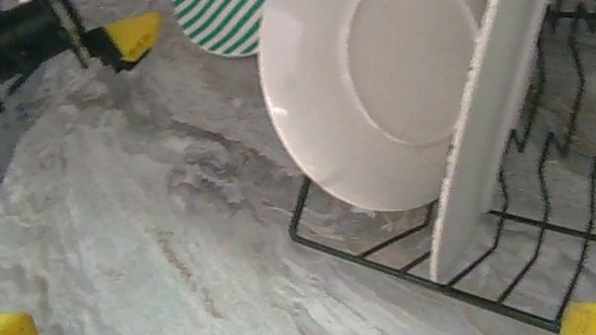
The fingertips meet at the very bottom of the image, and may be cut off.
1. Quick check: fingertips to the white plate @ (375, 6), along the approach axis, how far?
251 millimetres
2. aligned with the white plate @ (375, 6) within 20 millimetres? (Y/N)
N
